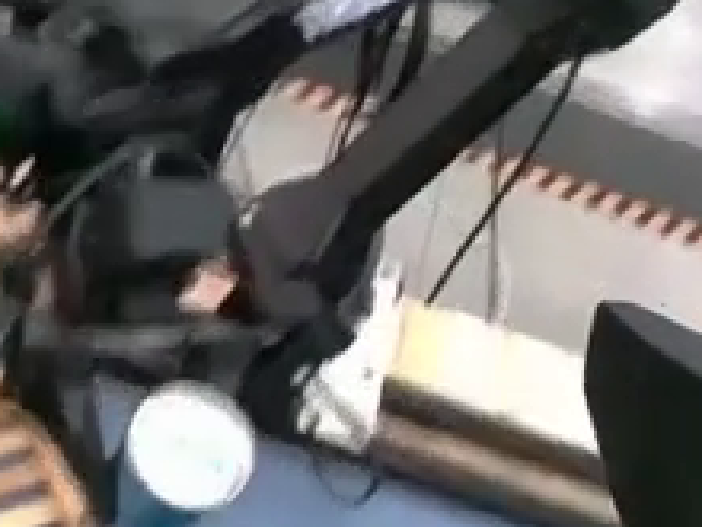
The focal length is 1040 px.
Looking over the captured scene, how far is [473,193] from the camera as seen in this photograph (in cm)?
242.8

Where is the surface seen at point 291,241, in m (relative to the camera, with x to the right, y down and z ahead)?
(-0.038, -0.014, 0.629)

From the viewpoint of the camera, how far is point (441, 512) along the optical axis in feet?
2.341

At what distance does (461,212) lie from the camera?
235.9 cm

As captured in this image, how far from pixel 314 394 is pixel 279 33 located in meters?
0.294

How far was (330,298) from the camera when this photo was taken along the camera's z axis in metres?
0.634

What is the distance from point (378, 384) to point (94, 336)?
0.321m

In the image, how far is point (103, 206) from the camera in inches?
18.05

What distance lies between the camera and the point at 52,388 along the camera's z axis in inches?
17.07

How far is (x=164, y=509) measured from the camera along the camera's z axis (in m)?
0.405

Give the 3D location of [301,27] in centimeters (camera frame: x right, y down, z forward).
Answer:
(-2.5, -11.7, 50.1)

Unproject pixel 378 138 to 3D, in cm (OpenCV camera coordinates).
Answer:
(1.4, -7.6, 62.5)

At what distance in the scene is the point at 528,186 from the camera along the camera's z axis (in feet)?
8.312

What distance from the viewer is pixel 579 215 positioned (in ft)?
8.238

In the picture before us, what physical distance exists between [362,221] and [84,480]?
0.849 feet
